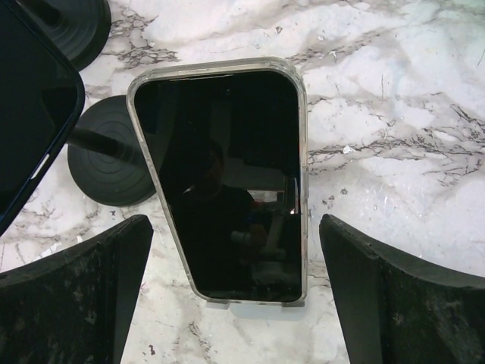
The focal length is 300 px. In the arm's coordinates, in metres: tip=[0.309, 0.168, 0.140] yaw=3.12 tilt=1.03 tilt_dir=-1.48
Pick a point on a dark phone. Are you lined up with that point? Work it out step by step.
Dark phone: pixel (41, 85)
Spot straight below the gripper: (236, 223)
Gap right in the image: about -0.050 m
Gap up in the image: about 0.046 m
Image right, in the arm's axes = (cos(yaw), sin(yaw)) = (cos(3.12), sin(3.12)) = (-1.000, 0.022)
Image up, in the arm's axes = (-sin(yaw), cos(yaw)) = (-0.022, -1.000)
Move = gap right * image right + gap up * image up = -0.050 * (-1.000, 0.022) + 0.046 * (-0.022, -1.000) = (0.049, -0.047) m
New position = tip + move = (0.309, 0.168) + (0.049, -0.047) = (0.358, 0.121) m
Length of the move = sqrt(0.049^2 + (-0.047)^2) = 0.068 m
Lined up (within 0.02 m)? 0.068 >= 0.02, so no
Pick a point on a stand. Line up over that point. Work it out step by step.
Stand: pixel (108, 168)
Spot straight below the gripper: (236, 223)
Gap right in the image: about -0.147 m
Gap up in the image: about 0.056 m
Image right, in the arm's axes = (cos(yaw), sin(yaw)) = (cos(3.12), sin(3.12)) = (-1.000, 0.022)
Image up, in the arm's axes = (-sin(yaw), cos(yaw)) = (-0.022, -1.000)
Move = gap right * image right + gap up * image up = -0.147 * (-1.000, 0.022) + 0.056 * (-0.022, -1.000) = (0.146, -0.059) m
New position = tip + move = (0.309, 0.168) + (0.146, -0.059) = (0.455, 0.109) m
Length of the move = sqrt(0.146^2 + (-0.059)^2) = 0.157 m
Lined up already (within 0.02 m)? 0.157 >= 0.02, so no
